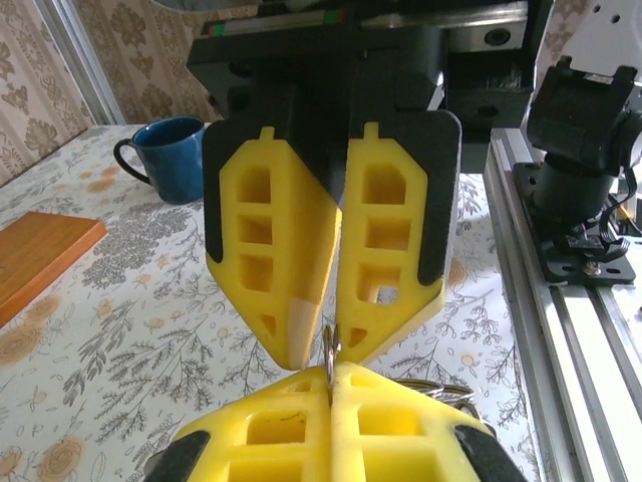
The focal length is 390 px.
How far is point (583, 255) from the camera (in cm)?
35.2
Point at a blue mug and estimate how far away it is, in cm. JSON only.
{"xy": [177, 153], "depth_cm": 45.5}
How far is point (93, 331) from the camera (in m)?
0.355
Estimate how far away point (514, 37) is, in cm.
9.6
